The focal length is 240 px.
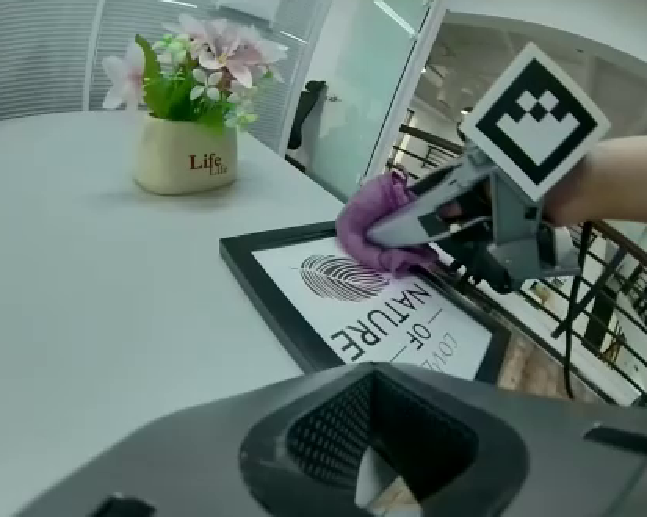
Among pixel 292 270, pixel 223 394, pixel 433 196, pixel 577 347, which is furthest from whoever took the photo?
pixel 577 347

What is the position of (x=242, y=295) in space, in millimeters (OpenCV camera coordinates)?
(-55, 25, 159)

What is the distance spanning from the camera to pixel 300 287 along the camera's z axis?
0.17m

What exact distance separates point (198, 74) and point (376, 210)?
0.632 feet

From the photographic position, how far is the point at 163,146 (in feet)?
0.69

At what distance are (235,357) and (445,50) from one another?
4814 millimetres

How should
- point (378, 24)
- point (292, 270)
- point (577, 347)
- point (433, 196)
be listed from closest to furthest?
1. point (433, 196)
2. point (292, 270)
3. point (577, 347)
4. point (378, 24)

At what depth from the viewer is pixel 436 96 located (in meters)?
3.36

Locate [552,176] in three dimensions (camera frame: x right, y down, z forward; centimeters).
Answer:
(12.2, -4.4, 8.6)

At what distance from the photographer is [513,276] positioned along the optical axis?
155 mm

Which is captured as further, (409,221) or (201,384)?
(409,221)

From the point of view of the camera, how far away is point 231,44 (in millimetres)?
176

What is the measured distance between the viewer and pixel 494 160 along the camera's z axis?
10.3 centimetres

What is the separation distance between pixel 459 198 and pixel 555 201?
6.5 centimetres

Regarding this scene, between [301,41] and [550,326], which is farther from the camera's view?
[550,326]

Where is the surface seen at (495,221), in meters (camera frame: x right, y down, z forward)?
(0.109, -0.023, 0.124)

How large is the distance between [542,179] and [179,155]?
306 mm

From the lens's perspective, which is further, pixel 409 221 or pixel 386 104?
pixel 386 104

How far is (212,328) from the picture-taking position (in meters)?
0.13

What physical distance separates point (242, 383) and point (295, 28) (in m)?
1.68

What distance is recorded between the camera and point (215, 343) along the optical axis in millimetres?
125

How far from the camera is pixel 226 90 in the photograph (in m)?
0.18

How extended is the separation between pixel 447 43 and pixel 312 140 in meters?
2.95
